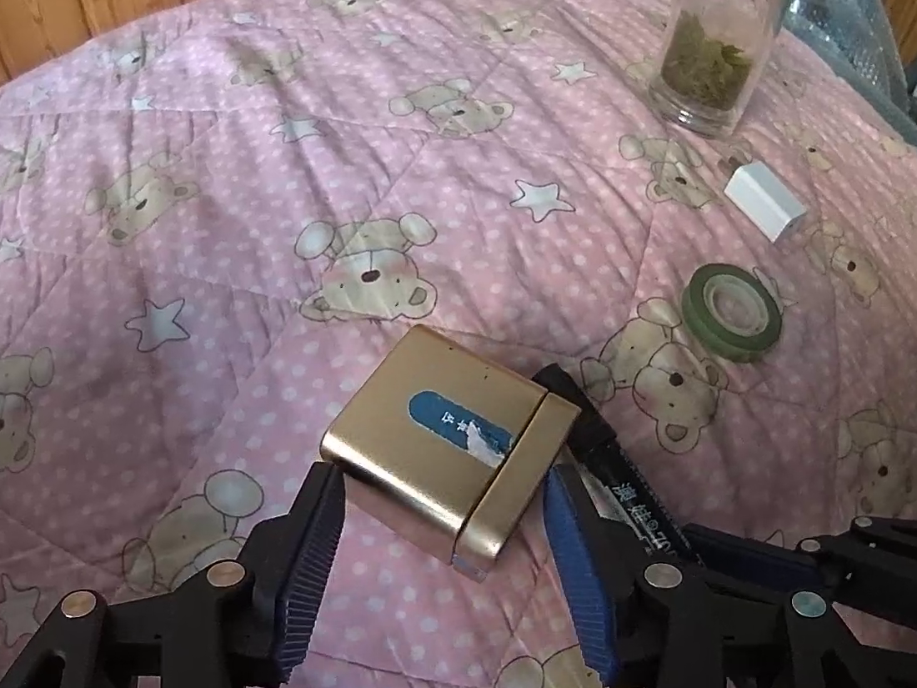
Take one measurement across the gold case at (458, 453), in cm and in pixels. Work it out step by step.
Real size: about 5.1 cm
Endpoints: (355, 393), (530, 496)
Apparent size = sqrt((530 - 355)^2 + (496 - 393)^2) = 203 px
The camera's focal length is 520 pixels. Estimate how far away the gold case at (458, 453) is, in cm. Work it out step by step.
Distance = focal length * real size / apparent size = 520 * 5.1 / 203 = 13.1 cm
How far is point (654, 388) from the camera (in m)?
0.184
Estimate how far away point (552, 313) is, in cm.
20.1
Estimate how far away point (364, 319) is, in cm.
19.2
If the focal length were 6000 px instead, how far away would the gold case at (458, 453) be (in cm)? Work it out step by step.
Distance = focal length * real size / apparent size = 6000 * 5.1 / 203 = 150.7 cm
